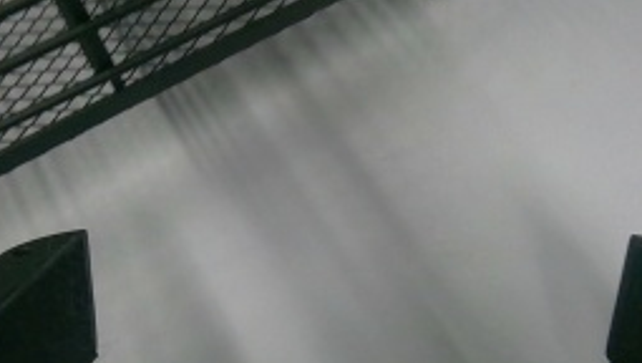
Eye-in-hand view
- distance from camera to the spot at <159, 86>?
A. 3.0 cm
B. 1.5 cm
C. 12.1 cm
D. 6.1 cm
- C
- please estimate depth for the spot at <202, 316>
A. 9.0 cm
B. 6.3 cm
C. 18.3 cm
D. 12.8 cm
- D
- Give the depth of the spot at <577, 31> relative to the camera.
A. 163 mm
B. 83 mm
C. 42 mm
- A
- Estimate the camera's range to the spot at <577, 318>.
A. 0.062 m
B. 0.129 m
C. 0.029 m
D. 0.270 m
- B
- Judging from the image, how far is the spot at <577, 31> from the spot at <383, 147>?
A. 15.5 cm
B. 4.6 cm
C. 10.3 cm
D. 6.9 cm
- D
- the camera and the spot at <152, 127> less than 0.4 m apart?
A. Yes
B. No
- A
